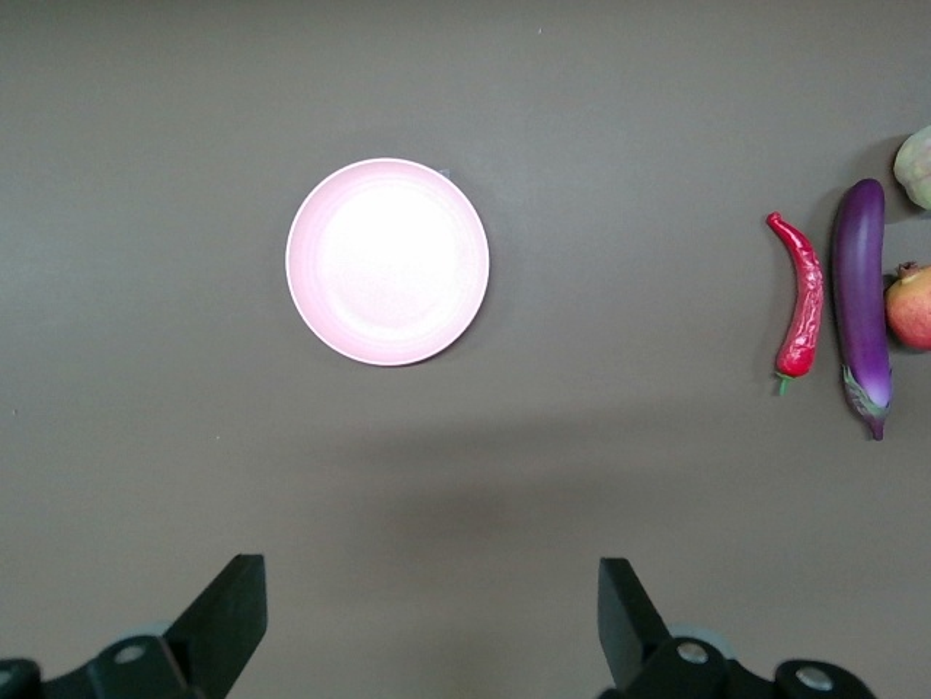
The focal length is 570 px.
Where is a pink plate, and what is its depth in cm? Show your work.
Position in the image: (386, 258)
Edges: (387, 159), (387, 364)
Size in pixels = 364 − 159 = 205 px
Physical size ≈ 20.0 cm
Distance = focal length × physical size ÷ size in pixels = 570 × 20.0 ÷ 205 = 55.6 cm
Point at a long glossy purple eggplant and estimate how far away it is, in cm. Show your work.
Position in the image: (858, 302)
Edges: (856, 184), (865, 423)
Size in pixels = √((865 − 856)² + (423 − 184)²) = 239 px
Physical size ≈ 23.2 cm
Distance = focal length × physical size ÷ size in pixels = 570 × 23.2 ÷ 239 = 55.3 cm
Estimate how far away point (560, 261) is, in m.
0.561
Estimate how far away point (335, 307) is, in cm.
56.5
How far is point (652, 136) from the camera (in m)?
0.543
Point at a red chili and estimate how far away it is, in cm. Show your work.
Position in the image: (796, 353)
Edges: (793, 228), (802, 374)
Size in pixels = √((802 − 793)² + (374 − 228)²) = 146 px
Physical size ≈ 14.3 cm
Distance = focal length × physical size ÷ size in pixels = 570 × 14.3 ÷ 146 = 55.8 cm
